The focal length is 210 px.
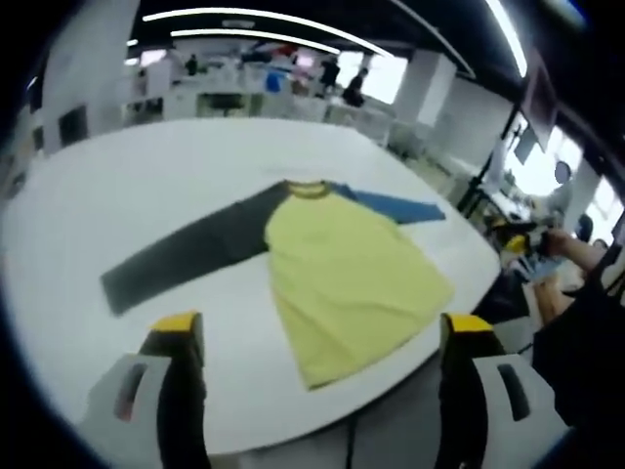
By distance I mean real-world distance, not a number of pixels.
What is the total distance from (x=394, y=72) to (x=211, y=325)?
222.42 inches

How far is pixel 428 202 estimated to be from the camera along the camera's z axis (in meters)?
0.711

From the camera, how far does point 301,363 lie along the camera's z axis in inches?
8.99

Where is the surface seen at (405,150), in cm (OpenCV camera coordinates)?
(148.2, -134.6, 322.8)

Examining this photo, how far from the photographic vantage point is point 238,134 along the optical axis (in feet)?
2.383

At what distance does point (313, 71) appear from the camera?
4.315 m

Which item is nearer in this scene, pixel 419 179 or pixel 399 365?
pixel 399 365

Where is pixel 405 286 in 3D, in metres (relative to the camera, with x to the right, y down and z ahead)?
(0.167, 0.115, 0.373)

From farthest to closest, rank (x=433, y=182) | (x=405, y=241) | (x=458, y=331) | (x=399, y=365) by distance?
(x=433, y=182) → (x=405, y=241) → (x=399, y=365) → (x=458, y=331)

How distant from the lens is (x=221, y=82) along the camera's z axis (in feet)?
5.387

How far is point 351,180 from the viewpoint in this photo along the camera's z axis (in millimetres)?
651

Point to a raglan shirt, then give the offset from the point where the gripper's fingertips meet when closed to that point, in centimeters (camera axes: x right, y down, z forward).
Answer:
(342,269), offset (4.1, 2.3, 24.3)

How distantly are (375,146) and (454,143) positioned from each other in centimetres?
412.9

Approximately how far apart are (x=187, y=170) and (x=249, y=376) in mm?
516

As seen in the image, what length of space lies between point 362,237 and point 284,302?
0.764ft

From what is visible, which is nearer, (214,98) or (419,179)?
(419,179)

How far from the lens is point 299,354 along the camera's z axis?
238 millimetres

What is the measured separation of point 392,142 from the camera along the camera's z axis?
3.350 metres
